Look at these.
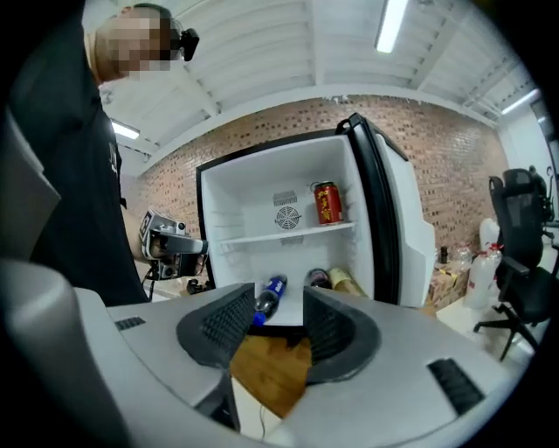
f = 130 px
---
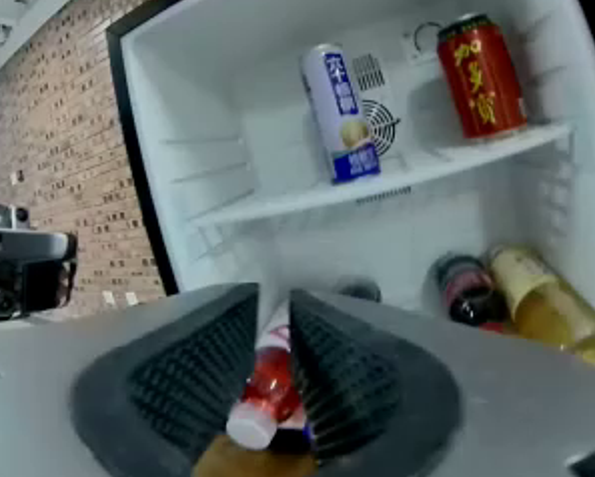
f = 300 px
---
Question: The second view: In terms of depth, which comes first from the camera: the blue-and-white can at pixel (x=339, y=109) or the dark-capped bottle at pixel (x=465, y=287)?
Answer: The blue-and-white can

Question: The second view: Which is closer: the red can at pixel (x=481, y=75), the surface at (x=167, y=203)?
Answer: The red can at pixel (x=481, y=75)

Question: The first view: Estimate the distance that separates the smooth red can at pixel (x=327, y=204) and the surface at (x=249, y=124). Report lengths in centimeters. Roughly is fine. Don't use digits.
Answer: One hundred sixty-five centimetres

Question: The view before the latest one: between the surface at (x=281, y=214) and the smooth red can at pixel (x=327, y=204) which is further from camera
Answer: The surface at (x=281, y=214)

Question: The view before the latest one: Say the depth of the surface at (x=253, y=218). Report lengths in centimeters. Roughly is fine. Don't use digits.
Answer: Fifty-one centimetres

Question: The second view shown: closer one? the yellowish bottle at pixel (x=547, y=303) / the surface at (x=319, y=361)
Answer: The surface at (x=319, y=361)

